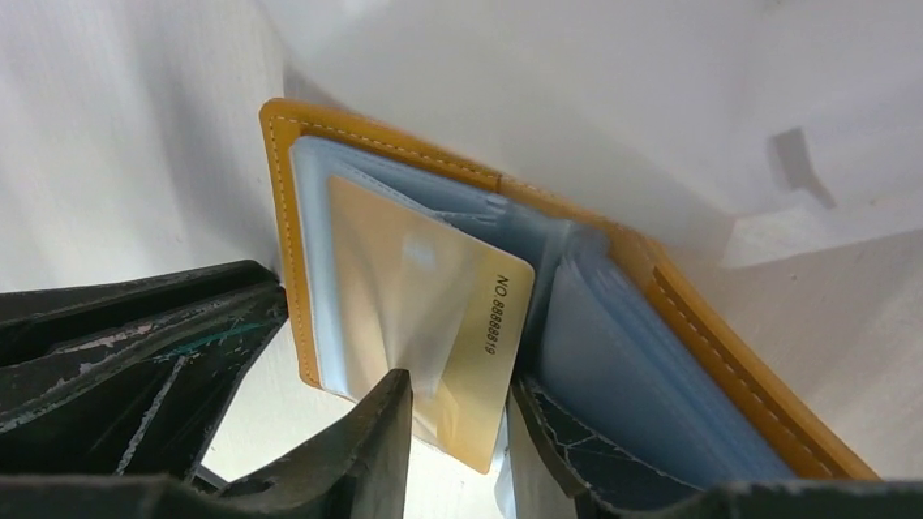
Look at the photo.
<question>whats the distance gripper tips -> the gold credit card
A rough figure will do. Tell me briefly.</question>
<answer>About 3 centimeters straight-line.</answer>
